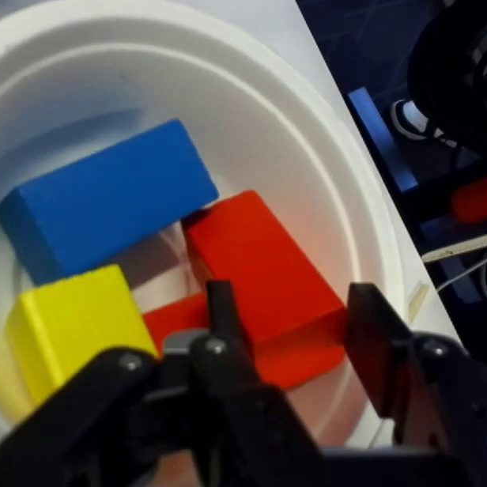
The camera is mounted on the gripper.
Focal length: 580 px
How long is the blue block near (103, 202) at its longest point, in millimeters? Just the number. 64
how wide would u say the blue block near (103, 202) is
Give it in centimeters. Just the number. 3
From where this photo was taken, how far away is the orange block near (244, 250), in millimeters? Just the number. 183
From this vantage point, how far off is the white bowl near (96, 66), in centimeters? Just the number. 18
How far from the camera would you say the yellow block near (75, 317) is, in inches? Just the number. 6
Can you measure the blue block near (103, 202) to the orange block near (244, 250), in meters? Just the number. 0.05
